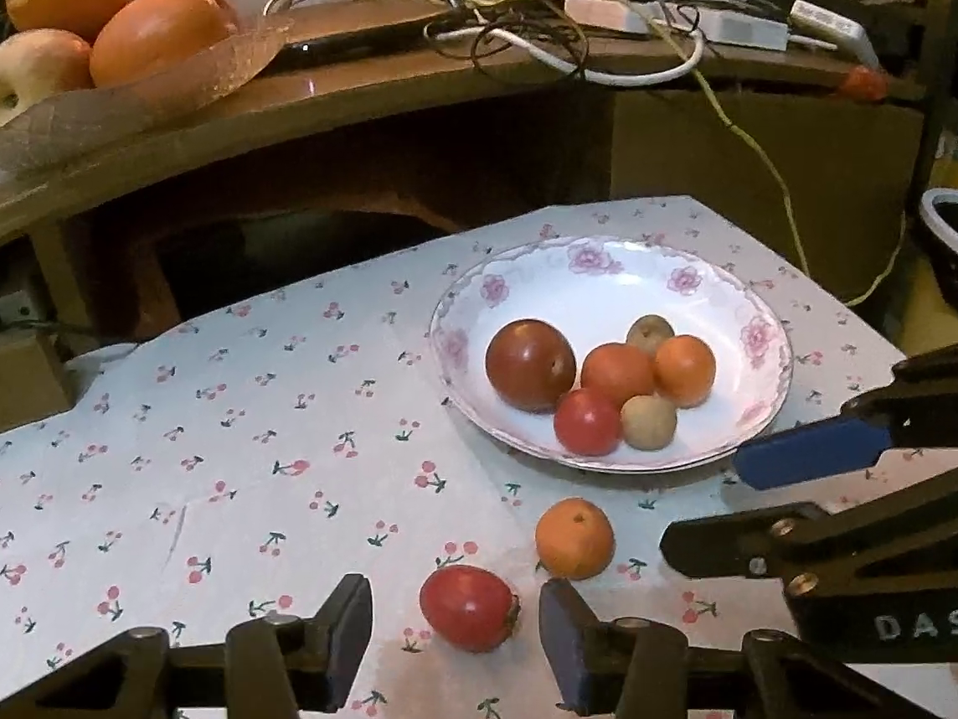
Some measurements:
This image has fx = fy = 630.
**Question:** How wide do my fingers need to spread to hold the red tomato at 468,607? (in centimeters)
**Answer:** ~3.6 cm

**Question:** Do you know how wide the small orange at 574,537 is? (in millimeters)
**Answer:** ~31 mm

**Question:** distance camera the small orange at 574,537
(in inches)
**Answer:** ~9.0 in

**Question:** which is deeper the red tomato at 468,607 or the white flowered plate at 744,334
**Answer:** The white flowered plate

